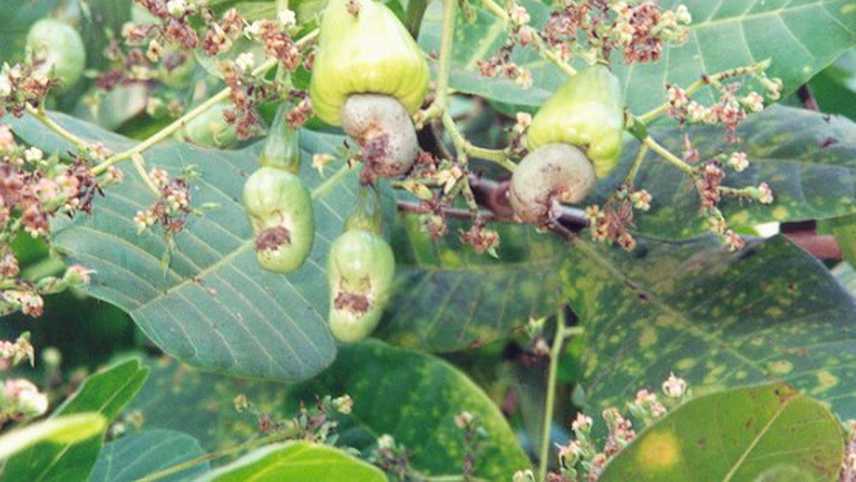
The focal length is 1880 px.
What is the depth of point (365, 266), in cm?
65.3
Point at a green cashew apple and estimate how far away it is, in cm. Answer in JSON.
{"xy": [370, 81], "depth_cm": 63.1}
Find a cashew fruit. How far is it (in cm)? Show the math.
Position in the image: (280, 201)
Opposite edges: (280, 107), (281, 272)
Span in the image = sqrt((281 - 280)^2 + (272 - 107)^2) = 165 px
True span ≈ 5.8 cm
Depth = focal length * true span / span in the image = 1880 * 5.8 / 165 = 66.1 cm
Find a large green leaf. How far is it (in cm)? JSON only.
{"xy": [719, 37], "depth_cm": 76.7}
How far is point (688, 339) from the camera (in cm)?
76.1
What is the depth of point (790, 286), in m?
0.765
